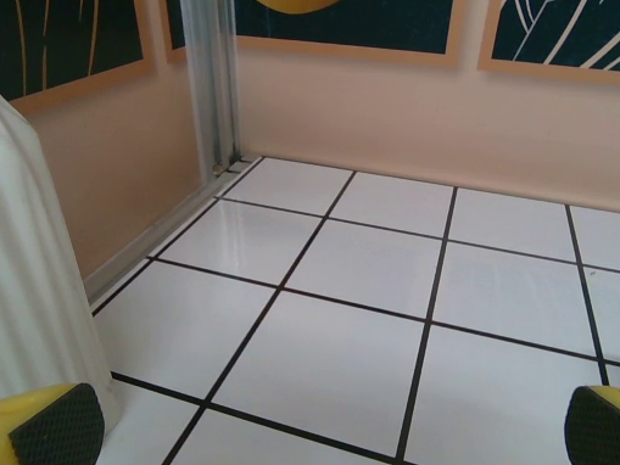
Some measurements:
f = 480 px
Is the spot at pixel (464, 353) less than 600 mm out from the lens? yes
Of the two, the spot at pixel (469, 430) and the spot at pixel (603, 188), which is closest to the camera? In this photo, of the spot at pixel (469, 430) and the spot at pixel (603, 188), the one closer to the camera is the spot at pixel (469, 430).
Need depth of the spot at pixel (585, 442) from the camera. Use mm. The camera sees the spot at pixel (585, 442) at a depth of 86 mm.
